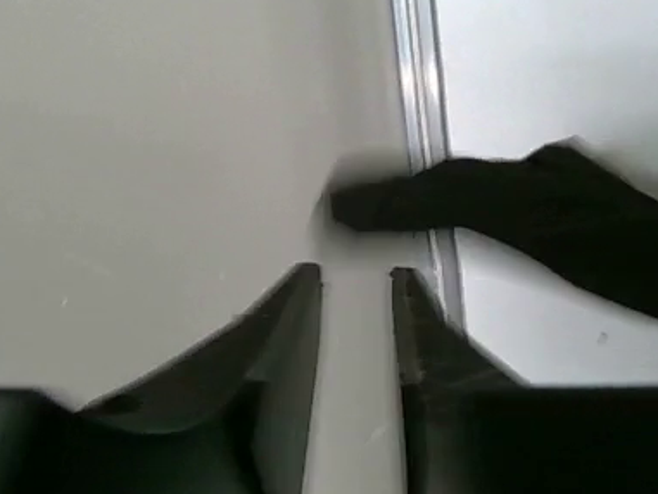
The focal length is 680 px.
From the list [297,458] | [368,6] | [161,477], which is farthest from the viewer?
[368,6]

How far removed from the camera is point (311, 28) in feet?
1.275

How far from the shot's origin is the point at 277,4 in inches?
14.52

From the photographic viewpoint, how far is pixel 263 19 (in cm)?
36.3

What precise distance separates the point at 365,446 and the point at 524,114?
249mm

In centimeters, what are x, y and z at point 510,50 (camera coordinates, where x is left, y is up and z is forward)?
(-9.5, 10.2, 34.2)

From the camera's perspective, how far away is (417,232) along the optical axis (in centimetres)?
42.2

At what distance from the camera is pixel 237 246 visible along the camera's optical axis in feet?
1.215

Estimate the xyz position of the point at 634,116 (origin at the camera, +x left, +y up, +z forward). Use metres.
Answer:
(-0.146, 0.062, 0.309)

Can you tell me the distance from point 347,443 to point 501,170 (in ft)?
0.687

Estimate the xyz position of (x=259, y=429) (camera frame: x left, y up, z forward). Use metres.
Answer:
(0.007, -0.018, 0.070)

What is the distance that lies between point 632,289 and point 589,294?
3.3cm

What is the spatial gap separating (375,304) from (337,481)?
0.386 feet

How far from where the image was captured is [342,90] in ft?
1.348

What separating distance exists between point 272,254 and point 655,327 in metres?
0.208

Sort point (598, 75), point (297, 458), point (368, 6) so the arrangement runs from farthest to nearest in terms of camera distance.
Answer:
point (368, 6) → point (598, 75) → point (297, 458)

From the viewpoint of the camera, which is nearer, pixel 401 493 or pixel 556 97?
pixel 401 493

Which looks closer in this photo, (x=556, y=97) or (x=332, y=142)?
(x=556, y=97)

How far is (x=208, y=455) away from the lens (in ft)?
0.166

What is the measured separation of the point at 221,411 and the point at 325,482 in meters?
0.402

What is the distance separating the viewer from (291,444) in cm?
9.0

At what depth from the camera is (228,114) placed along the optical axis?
1.167ft
